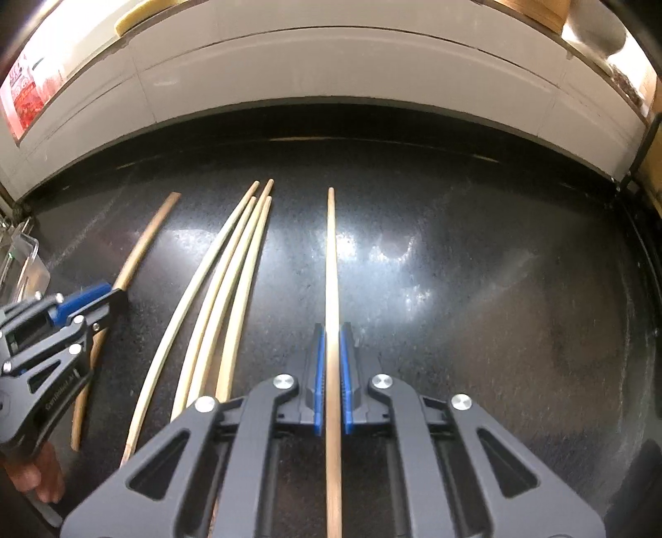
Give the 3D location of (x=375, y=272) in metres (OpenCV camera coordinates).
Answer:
(0.025, 0.001, 0.151)

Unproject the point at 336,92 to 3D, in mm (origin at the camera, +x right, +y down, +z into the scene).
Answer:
(3, -175, 203)

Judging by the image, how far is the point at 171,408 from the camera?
108 mm

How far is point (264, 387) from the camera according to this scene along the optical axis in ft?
0.247

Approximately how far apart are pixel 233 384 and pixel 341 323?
6.7 centimetres

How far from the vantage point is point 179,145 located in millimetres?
233

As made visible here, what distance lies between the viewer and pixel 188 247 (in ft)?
0.535

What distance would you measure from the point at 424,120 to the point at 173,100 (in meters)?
0.274

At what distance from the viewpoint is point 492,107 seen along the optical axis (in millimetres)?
187

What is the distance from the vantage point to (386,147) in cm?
21.9

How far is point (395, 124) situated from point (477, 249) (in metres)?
0.148

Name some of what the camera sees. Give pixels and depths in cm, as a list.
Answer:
- pale wooden chopstick (331,255): 15.1 cm
- glossy black counter (496,268): 15.1 cm

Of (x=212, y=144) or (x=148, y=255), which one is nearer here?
(x=148, y=255)

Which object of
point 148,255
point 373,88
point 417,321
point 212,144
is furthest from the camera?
point 212,144

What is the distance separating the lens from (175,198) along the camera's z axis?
0.625 ft

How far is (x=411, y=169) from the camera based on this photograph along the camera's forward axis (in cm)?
20.2

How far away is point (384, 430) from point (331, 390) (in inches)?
1.53

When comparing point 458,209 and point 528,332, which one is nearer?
point 528,332
